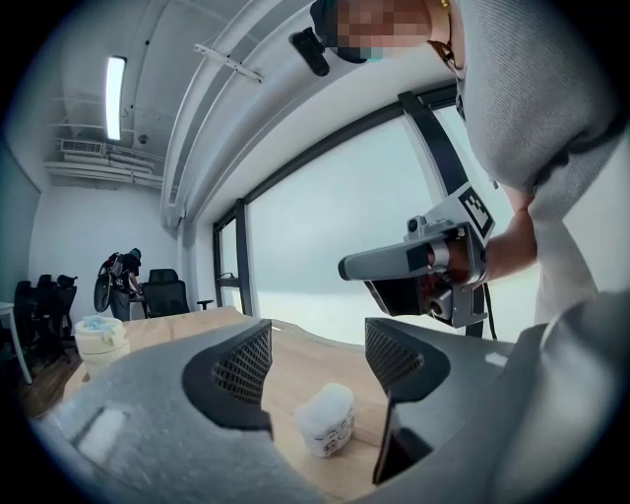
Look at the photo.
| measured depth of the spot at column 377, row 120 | 68 centimeters. |
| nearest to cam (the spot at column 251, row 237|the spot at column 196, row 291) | The spot at column 251, row 237. |
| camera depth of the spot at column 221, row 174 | 119 centimeters. |
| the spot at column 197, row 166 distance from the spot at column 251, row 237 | 89 centimeters. |
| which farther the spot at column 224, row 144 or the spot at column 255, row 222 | The spot at column 255, row 222. |
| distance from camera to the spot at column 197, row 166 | 107 centimeters. |
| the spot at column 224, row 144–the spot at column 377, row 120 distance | 115 centimeters. |
